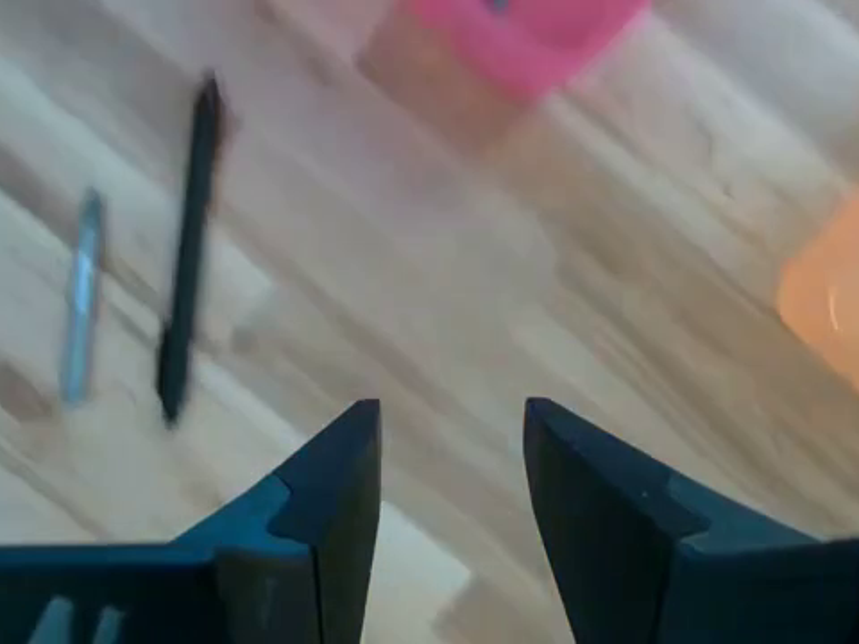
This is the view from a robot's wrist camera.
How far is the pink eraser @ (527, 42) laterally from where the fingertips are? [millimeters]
38mm right.
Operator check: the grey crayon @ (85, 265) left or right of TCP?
Left.
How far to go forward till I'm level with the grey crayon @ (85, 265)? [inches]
About 5.6in.
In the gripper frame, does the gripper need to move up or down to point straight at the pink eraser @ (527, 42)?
Up.
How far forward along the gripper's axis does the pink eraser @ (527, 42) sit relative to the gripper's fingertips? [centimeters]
About 16.5cm.
